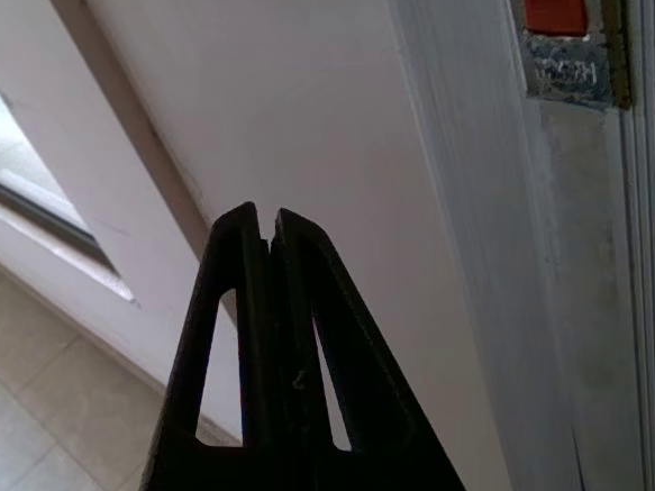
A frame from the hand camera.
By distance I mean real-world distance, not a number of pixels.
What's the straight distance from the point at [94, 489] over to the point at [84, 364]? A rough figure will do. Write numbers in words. forty-four centimetres
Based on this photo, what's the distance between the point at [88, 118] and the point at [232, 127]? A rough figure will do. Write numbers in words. twenty-nine centimetres
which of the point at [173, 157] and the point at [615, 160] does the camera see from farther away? the point at [173, 157]
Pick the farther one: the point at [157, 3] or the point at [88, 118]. the point at [88, 118]
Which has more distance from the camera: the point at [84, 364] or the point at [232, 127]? the point at [84, 364]
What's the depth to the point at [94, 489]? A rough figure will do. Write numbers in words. one hundred seventy-three centimetres
